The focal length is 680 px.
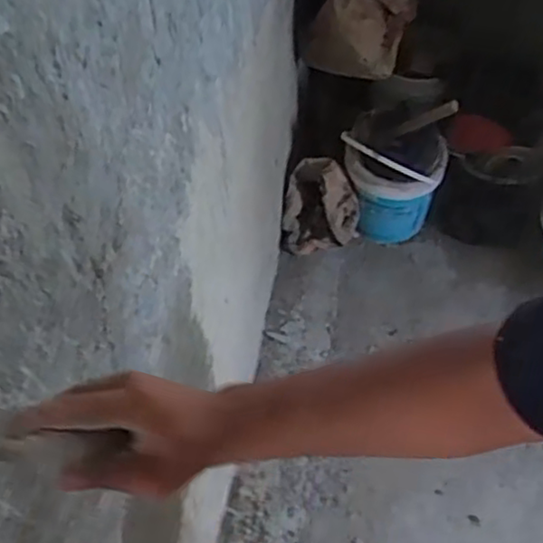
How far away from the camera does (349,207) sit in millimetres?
1888

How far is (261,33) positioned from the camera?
4.854 feet

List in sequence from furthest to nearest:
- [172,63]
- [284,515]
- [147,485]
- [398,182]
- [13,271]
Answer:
1. [398,182]
2. [284,515]
3. [172,63]
4. [13,271]
5. [147,485]

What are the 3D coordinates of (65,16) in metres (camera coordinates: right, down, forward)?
(-0.184, -0.228, 0.606)

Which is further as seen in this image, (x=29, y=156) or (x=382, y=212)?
(x=382, y=212)

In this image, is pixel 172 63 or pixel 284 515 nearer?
pixel 172 63

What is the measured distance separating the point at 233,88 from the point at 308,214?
0.694 m

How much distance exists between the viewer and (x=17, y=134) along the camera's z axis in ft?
1.796

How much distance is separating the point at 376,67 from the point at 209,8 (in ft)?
2.698

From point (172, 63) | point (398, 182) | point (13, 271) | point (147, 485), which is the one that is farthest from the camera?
point (398, 182)

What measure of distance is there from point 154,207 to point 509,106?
1.221 meters

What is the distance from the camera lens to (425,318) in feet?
6.010

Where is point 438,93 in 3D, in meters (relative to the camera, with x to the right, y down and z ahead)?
(0.443, -0.472, 1.796)

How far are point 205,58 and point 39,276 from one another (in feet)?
1.818

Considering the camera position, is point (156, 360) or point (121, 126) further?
point (156, 360)

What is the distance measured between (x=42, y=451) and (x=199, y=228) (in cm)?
82.3

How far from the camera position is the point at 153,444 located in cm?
48.1

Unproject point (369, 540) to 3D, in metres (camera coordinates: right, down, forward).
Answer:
(0.217, 0.595, 1.501)

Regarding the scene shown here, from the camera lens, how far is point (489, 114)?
1.782 meters

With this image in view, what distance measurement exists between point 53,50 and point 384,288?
1408 millimetres

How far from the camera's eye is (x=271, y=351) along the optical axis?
1.736m

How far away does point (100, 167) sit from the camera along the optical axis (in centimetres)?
70.7

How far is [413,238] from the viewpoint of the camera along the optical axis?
1.962 meters
